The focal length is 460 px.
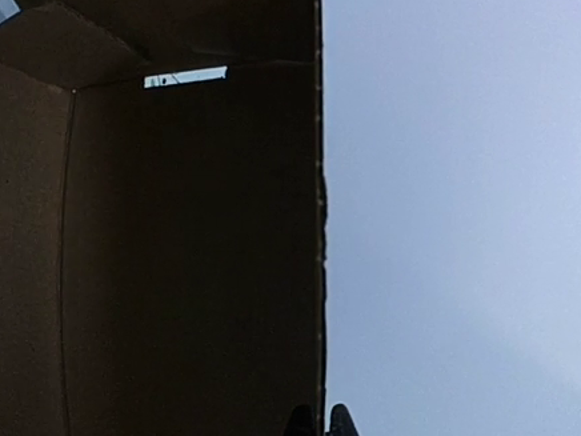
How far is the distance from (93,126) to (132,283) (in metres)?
0.054

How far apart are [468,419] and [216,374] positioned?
0.624 metres

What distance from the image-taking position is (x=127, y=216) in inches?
5.40

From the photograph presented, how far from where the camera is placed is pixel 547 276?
584mm

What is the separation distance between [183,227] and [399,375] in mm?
581

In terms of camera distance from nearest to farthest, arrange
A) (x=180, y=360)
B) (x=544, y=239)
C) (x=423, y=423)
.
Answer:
(x=180, y=360), (x=544, y=239), (x=423, y=423)

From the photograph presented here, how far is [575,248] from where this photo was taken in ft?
1.885

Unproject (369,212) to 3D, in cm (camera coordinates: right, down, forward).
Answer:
(11.1, -0.7, 63.2)

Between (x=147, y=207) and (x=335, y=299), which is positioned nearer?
(x=147, y=207)

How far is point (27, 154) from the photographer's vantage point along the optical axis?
0.133 meters

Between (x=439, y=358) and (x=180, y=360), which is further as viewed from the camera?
(x=439, y=358)

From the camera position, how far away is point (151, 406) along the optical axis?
13.1 cm

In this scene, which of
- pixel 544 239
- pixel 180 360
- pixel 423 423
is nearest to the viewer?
pixel 180 360

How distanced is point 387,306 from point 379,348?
65 millimetres

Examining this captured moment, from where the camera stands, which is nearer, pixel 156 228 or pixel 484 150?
pixel 156 228

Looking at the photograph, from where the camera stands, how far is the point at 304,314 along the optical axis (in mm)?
120

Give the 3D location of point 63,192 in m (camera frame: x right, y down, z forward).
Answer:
(-0.079, -0.008, 0.145)

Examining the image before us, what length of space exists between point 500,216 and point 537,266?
9.4 centimetres

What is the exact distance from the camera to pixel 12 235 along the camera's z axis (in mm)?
129

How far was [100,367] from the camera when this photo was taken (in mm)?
136

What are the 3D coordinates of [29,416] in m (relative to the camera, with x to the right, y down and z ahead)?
(-0.088, 0.068, 0.127)

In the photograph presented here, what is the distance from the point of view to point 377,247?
2.072 feet

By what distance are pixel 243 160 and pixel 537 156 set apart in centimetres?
58.7
